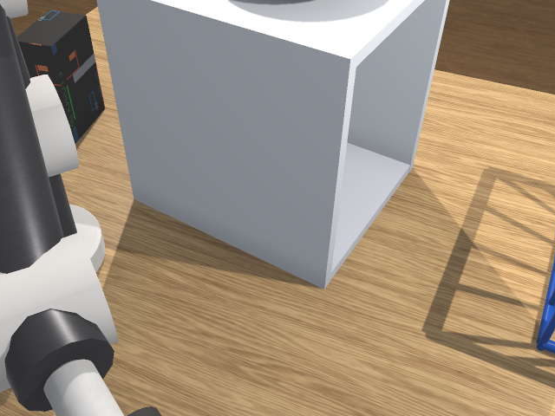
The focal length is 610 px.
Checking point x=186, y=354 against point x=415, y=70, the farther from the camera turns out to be point x=415, y=70.
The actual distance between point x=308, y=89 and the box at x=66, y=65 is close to 0.435 m.
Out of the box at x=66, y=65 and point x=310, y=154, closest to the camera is point x=310, y=154.
